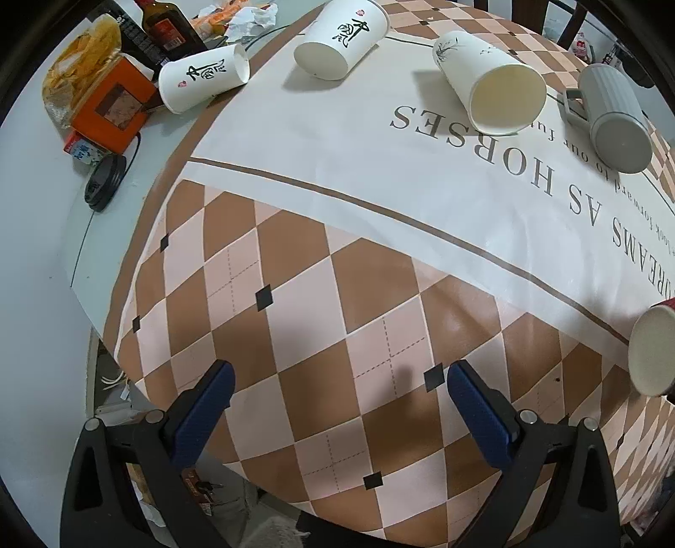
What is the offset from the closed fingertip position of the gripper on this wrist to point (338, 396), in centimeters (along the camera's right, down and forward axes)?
(-0.1, 3.4, 2.0)

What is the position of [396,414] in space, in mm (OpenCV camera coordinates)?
(35, 79, 143)

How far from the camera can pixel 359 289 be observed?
15.8 cm

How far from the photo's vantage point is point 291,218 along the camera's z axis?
0.172 m

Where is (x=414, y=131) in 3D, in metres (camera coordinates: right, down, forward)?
(0.057, -0.118, 0.166)

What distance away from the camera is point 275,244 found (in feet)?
0.563

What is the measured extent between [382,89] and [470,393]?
0.234m

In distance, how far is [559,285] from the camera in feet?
0.436

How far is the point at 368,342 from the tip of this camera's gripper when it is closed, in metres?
0.028

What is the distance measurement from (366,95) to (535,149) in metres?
0.152

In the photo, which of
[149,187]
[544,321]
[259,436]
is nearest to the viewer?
[544,321]

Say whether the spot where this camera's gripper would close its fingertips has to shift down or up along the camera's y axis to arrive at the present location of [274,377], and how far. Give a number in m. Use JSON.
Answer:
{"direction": "down", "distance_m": 0.025}

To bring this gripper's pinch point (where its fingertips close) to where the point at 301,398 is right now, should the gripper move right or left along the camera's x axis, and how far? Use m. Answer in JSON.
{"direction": "left", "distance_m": 0.024}

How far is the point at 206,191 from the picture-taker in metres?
0.191

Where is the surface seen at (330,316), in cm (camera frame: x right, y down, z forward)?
(-0.5, 1.9, 15.8)

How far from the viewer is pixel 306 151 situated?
0.179 m

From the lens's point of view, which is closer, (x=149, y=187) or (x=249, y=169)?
(x=249, y=169)

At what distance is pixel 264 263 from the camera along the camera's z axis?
171 mm

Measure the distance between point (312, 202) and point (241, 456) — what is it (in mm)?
195

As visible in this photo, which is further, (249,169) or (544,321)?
(249,169)

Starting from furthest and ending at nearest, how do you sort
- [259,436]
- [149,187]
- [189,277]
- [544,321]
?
[149,187]
[189,277]
[259,436]
[544,321]

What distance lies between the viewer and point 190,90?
179 mm

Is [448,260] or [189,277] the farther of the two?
[189,277]

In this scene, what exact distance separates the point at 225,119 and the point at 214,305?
0.185 m

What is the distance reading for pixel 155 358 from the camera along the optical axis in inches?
7.02

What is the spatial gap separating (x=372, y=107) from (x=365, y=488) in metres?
0.289

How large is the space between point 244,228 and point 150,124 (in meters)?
0.282
